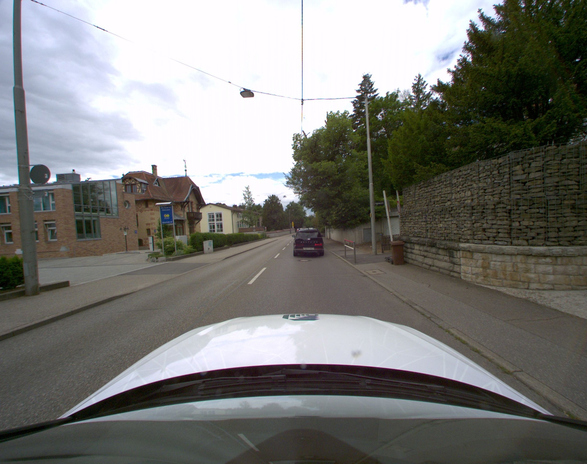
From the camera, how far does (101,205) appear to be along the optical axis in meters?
24.6

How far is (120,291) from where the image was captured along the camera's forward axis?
6931 mm

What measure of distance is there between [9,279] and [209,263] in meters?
7.30

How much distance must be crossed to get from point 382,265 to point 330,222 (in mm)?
10082

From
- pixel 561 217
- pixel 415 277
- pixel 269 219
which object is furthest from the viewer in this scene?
pixel 269 219

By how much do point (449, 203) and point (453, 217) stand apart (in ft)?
1.94

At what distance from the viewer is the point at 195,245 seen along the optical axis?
18254 millimetres

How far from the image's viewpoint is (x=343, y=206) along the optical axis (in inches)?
755

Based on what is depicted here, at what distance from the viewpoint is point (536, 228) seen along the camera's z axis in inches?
179

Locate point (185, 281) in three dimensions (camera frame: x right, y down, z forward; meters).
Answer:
(-4.08, 1.83, 8.01)

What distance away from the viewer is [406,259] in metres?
8.65

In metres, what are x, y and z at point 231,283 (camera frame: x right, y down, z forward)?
(-2.07, 1.62, 6.81)

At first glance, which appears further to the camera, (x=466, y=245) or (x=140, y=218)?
(x=140, y=218)

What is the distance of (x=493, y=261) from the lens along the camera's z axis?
496cm

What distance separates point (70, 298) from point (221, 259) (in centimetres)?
837

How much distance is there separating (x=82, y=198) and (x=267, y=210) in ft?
183

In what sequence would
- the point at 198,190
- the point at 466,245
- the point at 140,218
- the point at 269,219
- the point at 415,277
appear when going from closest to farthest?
the point at 466,245
the point at 415,277
the point at 140,218
the point at 198,190
the point at 269,219

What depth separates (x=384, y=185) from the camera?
86.0ft

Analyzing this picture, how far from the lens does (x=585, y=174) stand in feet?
14.3

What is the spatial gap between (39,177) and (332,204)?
18663mm

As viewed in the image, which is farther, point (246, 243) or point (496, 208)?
point (246, 243)

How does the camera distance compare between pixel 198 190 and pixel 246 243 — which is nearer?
pixel 246 243

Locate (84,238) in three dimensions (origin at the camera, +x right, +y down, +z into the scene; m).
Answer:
(-18.52, 0.64, 19.06)
